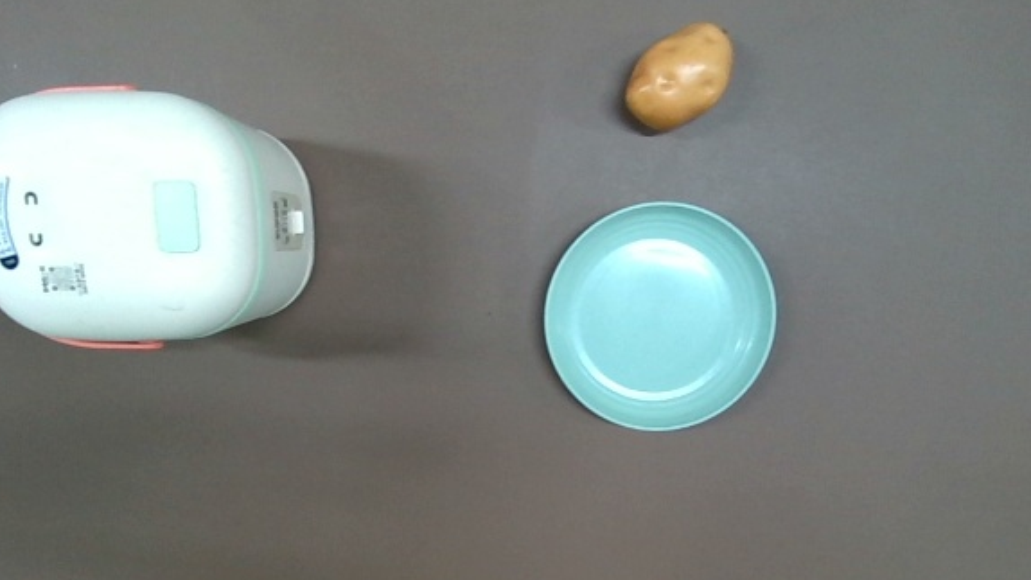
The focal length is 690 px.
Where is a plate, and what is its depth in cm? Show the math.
Position in the image: (663, 298)
Opposite edges: (545, 316), (775, 316)
Span in pixels = 775 - 545 = 230 px
Actual span ~ 19.7 cm
Distance = focal length * actual span / span in pixels = 690 * 19.7 / 230 = 59.1 cm
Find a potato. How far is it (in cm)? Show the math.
Position in the image: (679, 79)
Opposite edges: (628, 103), (732, 51)
Span in pixels = sqrt((732 - 628)**2 + (103 - 51)**2) = 116 px
Actual span ~ 8.8 cm
Distance = focal length * actual span / span in pixels = 690 * 8.8 / 116 = 52.3 cm
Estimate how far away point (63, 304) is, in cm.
44.9
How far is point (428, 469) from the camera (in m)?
0.648
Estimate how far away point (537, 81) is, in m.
0.587
